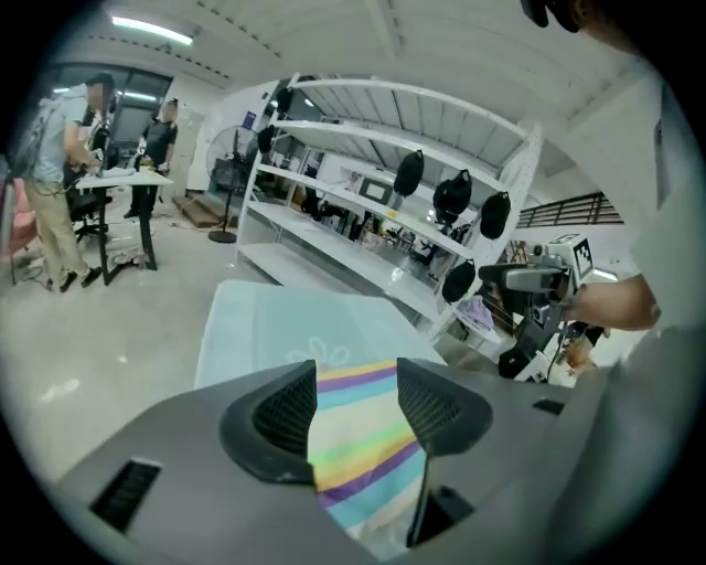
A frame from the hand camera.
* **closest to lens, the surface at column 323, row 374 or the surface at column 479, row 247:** surface at column 323, row 374
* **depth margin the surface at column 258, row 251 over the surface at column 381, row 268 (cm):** 38.0
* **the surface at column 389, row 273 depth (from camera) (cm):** 129.6
